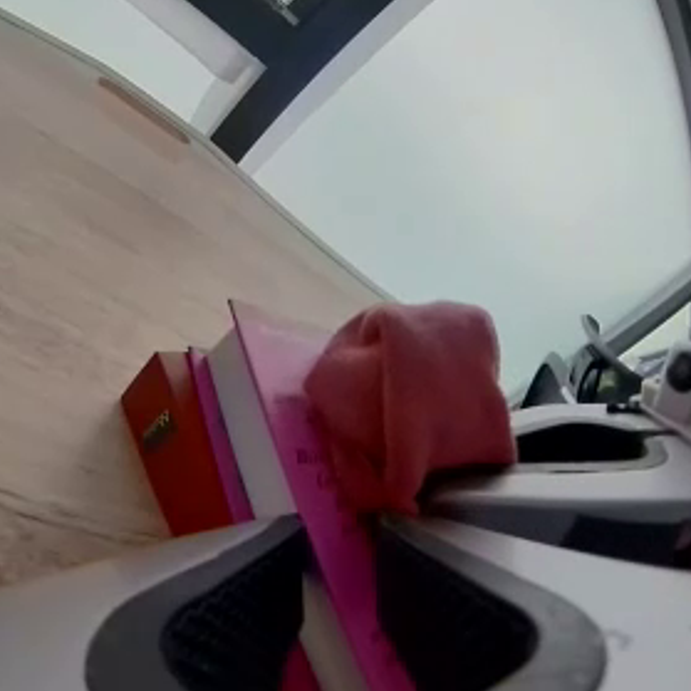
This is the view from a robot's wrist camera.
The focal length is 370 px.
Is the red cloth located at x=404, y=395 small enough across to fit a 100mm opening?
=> yes
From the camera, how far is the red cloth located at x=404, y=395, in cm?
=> Close to 10.2cm.
